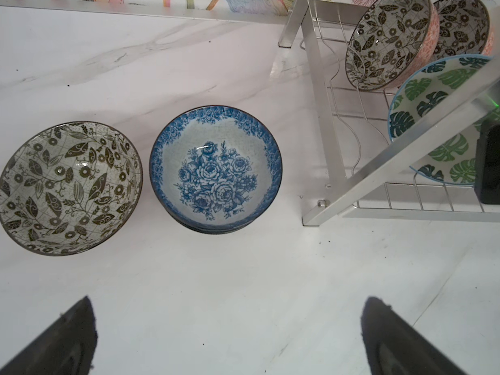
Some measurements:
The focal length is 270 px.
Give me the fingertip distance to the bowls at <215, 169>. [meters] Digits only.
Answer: 0.200
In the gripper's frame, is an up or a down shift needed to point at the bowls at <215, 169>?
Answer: down
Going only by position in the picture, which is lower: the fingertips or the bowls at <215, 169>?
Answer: the fingertips
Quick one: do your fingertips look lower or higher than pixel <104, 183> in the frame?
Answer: lower
